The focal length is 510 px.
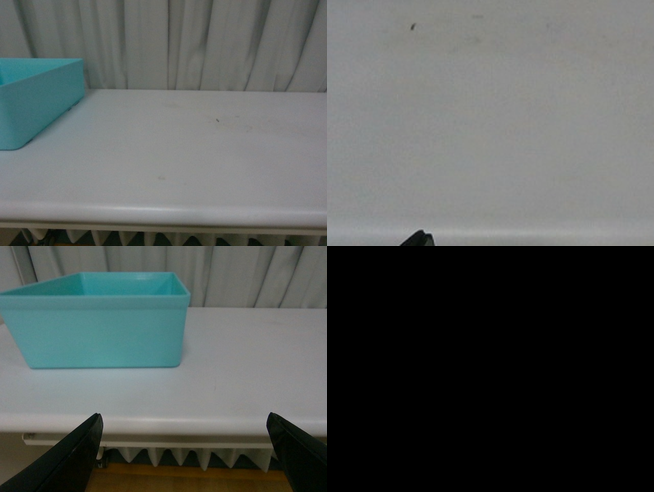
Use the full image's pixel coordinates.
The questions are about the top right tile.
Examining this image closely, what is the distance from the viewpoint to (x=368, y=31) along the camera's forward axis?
0.52 metres

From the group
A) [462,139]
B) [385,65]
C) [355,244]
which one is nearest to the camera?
[355,244]

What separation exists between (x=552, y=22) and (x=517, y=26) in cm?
3.6

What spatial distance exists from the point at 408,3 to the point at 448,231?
35.6cm

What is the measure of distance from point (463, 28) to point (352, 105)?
14.9 centimetres

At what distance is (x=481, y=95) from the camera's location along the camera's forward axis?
0.40 m

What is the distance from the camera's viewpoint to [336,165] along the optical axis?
0.34 meters

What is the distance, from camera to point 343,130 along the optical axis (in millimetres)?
375

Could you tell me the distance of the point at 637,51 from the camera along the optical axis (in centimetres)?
43.5

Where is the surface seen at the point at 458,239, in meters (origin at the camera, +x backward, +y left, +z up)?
(-0.267, 0.015, -0.059)

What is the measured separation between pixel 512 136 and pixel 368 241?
117 mm

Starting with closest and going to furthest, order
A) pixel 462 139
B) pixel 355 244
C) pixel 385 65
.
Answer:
pixel 355 244 → pixel 462 139 → pixel 385 65

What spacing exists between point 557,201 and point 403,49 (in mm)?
251

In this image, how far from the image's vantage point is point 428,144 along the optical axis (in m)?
0.35

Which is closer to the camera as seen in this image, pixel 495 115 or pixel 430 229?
pixel 430 229

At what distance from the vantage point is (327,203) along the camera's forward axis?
0.31 metres

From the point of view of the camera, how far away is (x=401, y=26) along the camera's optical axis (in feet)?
1.72

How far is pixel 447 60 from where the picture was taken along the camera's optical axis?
0.46 metres

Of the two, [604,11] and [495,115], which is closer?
[495,115]

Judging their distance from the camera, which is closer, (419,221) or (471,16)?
(419,221)

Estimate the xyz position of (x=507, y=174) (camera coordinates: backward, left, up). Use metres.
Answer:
(-0.313, -0.011, -0.031)

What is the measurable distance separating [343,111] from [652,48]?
26.0 centimetres

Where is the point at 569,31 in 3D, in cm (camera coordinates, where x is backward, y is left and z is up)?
(-47.8, -7.6, 8.8)
